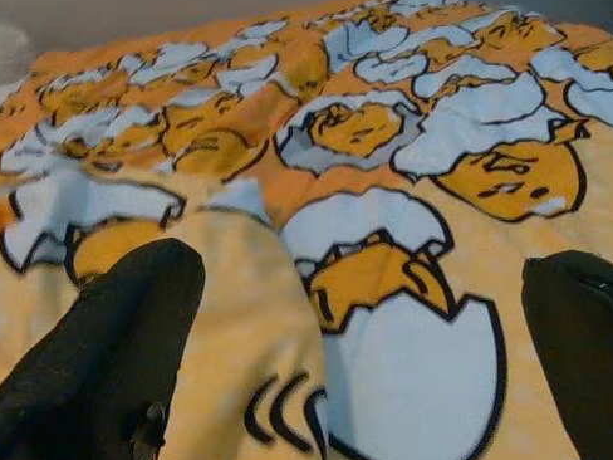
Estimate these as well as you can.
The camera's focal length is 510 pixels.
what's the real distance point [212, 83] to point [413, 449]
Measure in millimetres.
667 millimetres
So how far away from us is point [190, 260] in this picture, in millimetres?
99 millimetres
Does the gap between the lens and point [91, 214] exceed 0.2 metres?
yep
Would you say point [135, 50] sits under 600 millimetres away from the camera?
nope
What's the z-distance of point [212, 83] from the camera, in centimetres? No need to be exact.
79 centimetres
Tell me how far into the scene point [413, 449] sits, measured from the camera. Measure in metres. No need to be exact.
0.25 metres
